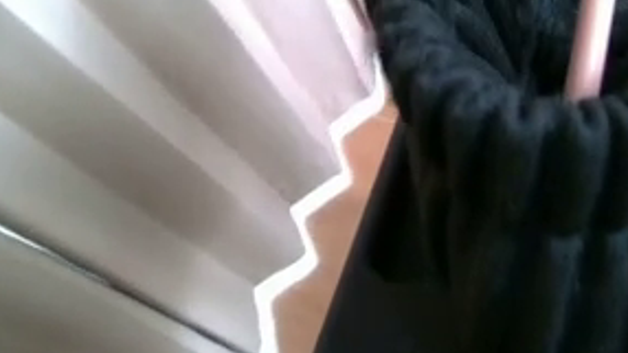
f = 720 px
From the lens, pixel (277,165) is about 1.480m away.
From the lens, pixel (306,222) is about 1.590m away.
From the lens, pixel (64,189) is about 1.063m away.
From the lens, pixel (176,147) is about 1.207m away.
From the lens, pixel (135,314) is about 1.197m away.
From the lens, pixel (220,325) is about 1.393m away.
